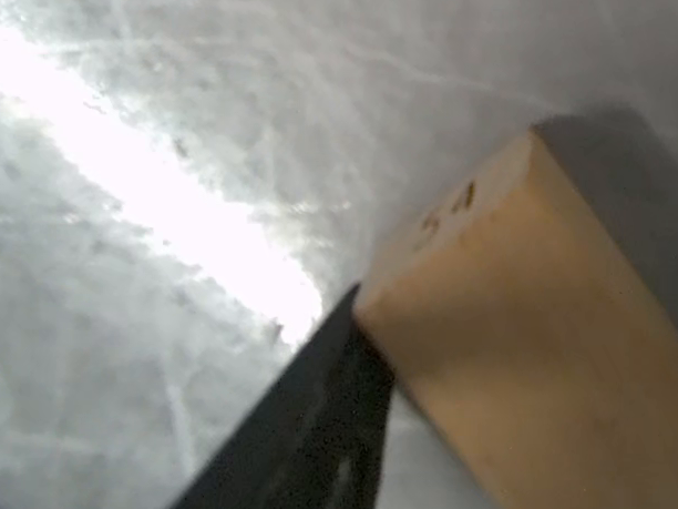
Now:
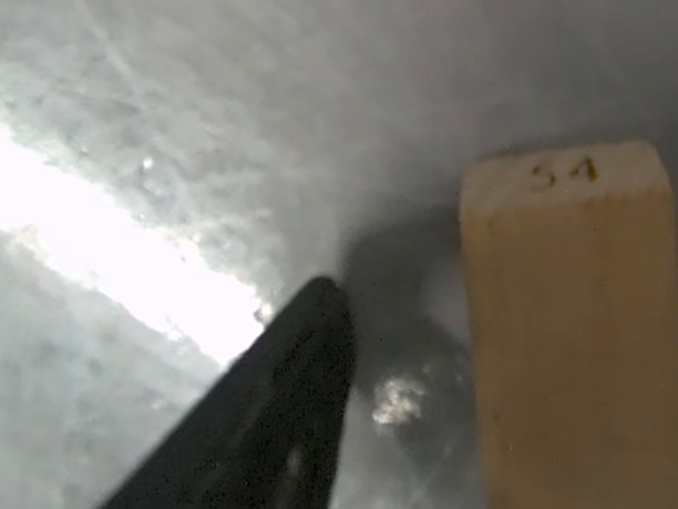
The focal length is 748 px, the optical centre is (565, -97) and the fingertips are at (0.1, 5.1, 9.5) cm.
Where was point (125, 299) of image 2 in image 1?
[44, 111]
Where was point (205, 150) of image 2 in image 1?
out of view
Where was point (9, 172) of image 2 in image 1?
out of view
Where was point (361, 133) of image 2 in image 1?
out of view
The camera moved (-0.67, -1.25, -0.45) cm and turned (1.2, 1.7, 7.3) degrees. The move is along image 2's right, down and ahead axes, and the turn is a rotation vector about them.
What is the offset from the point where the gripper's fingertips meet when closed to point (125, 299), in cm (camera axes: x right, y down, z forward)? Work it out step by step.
Match in image 1: (44, 111)
Lens distortion: small, but non-square pixels can throw off triangulation
Depth by eye ~ 8.8 cm
Right of the camera ~ -5.2 cm
Down from the camera ~ 4.4 cm
Offset = (right, down, depth) - fingertips = (-5.2, 4.4, 8.8) - (0.1, 5.1, 9.5) = (-5.3, -0.7, -0.7) cm
Between the fingers? no
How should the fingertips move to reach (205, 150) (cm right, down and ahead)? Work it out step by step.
Match in image 1: out of view, so can't triangulate
Depth by eye ~ 8.8 cm
Right of the camera ~ -4.3 cm
Down from the camera ~ 2.7 cm
Offset = (right, down, depth) - fingertips = (-4.3, 2.7, 8.8) - (0.1, 5.1, 9.5) = (-4.4, -2.4, -0.7) cm
Between the fingers? no
